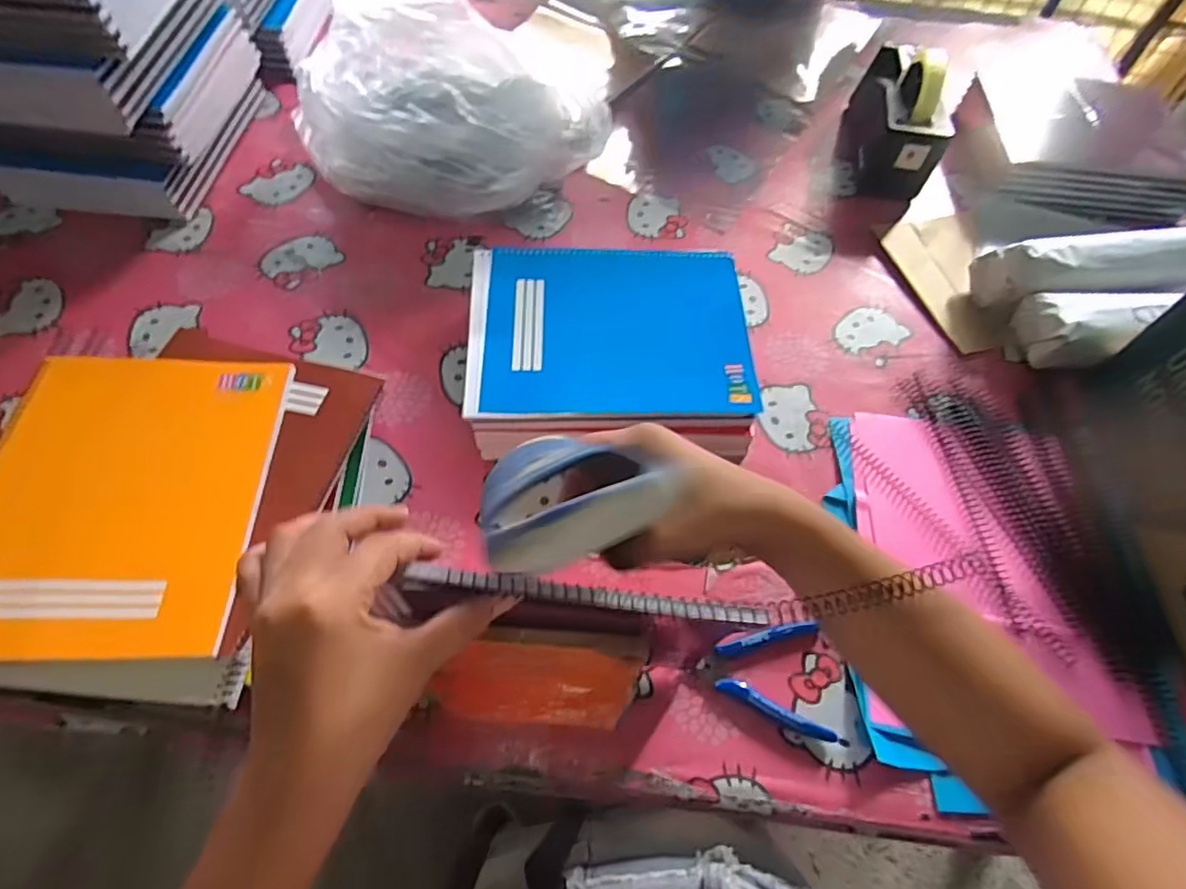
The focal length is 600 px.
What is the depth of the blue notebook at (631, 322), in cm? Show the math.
Opposite edges: (469, 334), (748, 334)
True size: about 26.7 cm
Size in pixels = 748 - 469 = 279 px
Distance = focal length * true size / size in pixels = 600 * 26.7 / 279 = 57.4 cm
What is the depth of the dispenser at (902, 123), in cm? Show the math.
Opposite edges: (895, 44), (895, 200)
True size: about 20.1 cm
Size in pixels = 200 - 44 = 156 px
Distance = focal length * true size / size in pixels = 600 * 20.1 / 156 = 77.3 cm
